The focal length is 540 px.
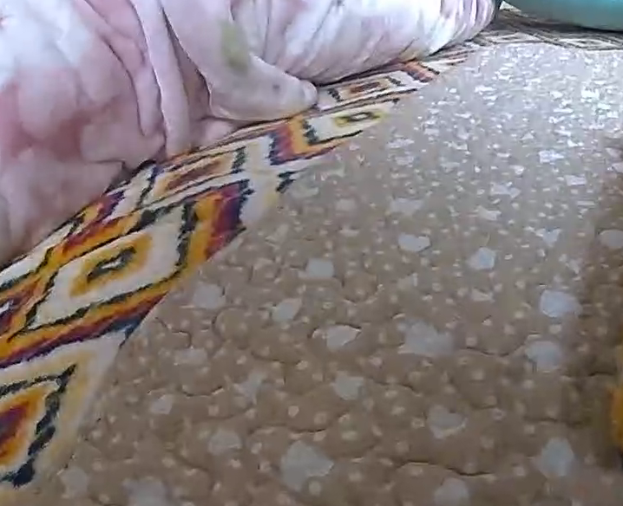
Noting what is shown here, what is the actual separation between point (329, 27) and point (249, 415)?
411mm

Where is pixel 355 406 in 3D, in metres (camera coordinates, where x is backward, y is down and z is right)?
(-0.142, 0.042, 0.012)

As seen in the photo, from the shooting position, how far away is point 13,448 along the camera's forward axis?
0.168 m

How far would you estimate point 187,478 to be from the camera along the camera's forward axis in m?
0.130

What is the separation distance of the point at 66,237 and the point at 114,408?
22.2 centimetres

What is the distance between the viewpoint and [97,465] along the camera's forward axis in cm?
14.1

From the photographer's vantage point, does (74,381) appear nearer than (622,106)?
Yes

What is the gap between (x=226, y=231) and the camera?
0.906 ft

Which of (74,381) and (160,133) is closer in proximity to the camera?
(74,381)

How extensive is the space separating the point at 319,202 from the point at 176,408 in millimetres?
135

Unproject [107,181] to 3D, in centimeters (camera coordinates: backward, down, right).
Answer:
(-39.9, -6.2, -16.2)

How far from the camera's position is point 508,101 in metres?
0.390

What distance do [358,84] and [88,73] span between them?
308mm

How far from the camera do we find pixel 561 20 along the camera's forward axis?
29.25 inches

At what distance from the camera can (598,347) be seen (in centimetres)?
14.1

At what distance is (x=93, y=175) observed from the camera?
1.260 feet

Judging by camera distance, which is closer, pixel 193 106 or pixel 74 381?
pixel 74 381

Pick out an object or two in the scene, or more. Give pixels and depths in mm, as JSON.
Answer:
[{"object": "beige quilted bed cover", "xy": [395, 396], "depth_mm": 143}, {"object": "rolled pink floral blanket", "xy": [39, 93], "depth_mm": 312}, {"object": "patterned blanket", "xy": [22, 361], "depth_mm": 220}]
